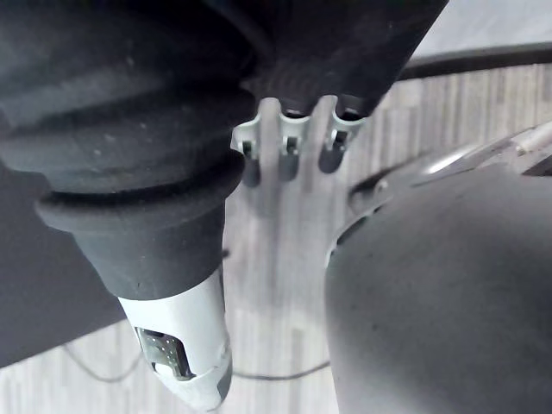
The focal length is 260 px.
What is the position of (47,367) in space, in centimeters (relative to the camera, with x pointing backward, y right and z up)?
(-80.4, -70.0, -46.8)

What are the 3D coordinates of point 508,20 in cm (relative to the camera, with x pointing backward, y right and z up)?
(-40.9, 39.2, 32.7)

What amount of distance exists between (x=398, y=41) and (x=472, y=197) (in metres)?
0.06

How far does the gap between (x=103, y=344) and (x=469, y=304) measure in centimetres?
91.7

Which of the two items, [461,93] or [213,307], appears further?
[461,93]

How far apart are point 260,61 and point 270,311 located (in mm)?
647

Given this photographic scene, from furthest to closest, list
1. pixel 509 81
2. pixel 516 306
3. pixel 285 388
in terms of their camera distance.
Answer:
pixel 285 388, pixel 509 81, pixel 516 306

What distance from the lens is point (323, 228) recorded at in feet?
2.00

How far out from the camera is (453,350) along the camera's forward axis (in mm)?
62

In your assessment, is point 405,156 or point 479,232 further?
point 405,156

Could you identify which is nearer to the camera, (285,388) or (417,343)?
(417,343)

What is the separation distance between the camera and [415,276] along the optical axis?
82 mm

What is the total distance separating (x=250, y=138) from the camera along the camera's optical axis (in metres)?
0.16

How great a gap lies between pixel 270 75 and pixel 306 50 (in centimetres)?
1.3

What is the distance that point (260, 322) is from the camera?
0.66 meters

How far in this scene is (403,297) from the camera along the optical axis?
79 mm

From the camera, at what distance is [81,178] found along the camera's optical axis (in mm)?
47

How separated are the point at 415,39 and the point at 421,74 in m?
0.61

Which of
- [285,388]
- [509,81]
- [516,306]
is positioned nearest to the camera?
[516,306]

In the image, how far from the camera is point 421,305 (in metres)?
0.07

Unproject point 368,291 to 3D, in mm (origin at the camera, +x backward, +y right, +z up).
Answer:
(-89, 34, -25)

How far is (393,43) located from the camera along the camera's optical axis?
6.1cm

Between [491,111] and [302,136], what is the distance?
58.0cm
